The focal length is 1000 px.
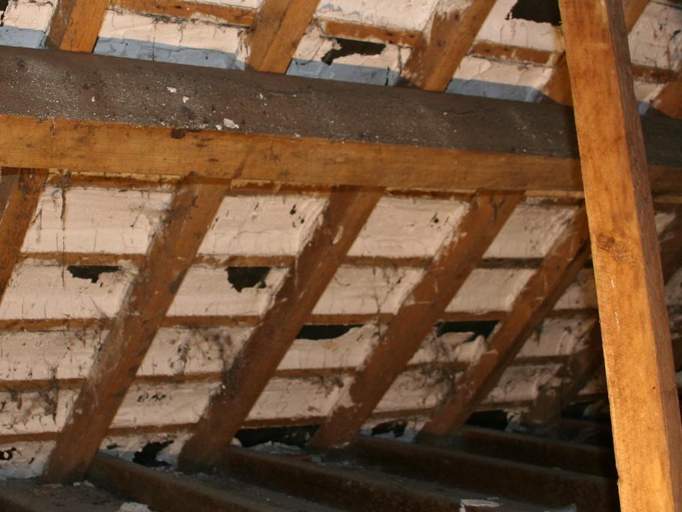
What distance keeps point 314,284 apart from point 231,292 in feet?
1.07

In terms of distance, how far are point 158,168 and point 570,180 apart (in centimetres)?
147

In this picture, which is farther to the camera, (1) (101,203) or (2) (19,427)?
(2) (19,427)

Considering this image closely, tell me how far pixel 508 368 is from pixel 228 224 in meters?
2.01

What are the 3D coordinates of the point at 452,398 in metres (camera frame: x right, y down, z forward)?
(0.53, 0.68, 4.96)

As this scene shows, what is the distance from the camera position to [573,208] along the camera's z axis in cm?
427

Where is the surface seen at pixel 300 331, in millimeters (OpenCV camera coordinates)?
(-171, 312, 4215)

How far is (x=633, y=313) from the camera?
2.14m

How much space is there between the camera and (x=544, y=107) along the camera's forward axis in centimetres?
339

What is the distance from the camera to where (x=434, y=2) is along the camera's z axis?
3.20 metres

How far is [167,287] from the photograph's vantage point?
11.6 ft

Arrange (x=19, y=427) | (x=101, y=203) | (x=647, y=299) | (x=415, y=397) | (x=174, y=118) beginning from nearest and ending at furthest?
(x=647, y=299) < (x=174, y=118) < (x=101, y=203) < (x=19, y=427) < (x=415, y=397)

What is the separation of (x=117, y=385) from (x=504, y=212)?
1.64 m

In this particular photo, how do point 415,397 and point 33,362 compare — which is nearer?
point 33,362

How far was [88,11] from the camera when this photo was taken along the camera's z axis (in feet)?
8.51

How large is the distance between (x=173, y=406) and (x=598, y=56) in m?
2.70

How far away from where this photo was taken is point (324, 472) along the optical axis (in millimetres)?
4179

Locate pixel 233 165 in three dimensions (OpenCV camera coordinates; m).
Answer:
(-0.30, -0.25, 2.71)

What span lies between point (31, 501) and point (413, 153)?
186 centimetres

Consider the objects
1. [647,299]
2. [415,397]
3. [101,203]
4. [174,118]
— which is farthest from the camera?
[415,397]

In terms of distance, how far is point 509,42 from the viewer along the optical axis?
344 cm

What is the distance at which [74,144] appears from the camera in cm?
245

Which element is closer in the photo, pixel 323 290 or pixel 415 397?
pixel 323 290
